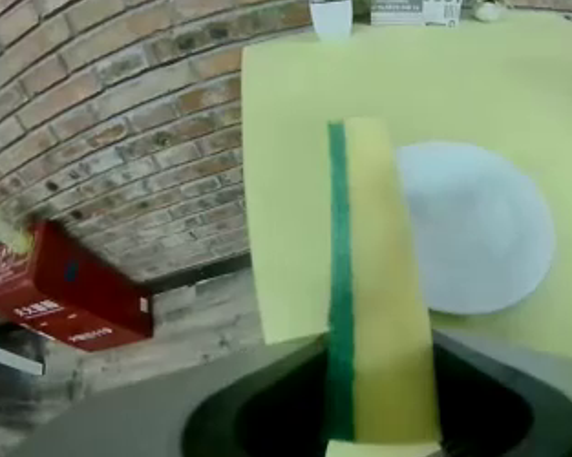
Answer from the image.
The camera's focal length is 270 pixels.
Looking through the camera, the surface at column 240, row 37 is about 453 millimetres away.
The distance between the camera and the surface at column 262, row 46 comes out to 439 millimetres.
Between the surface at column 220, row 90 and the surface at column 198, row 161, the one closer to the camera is the surface at column 220, row 90.
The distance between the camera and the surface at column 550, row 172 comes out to 166 millimetres.
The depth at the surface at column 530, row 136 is 191 millimetres.
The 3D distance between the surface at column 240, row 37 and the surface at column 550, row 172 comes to 529 millimetres.
